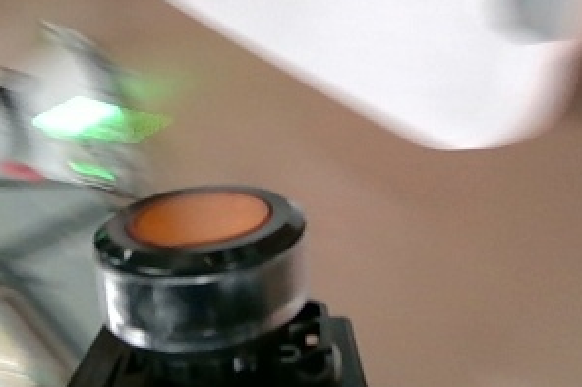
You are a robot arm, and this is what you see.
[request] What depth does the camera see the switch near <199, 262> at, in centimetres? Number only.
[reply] 12.5
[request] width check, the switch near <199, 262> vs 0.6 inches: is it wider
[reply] Yes.
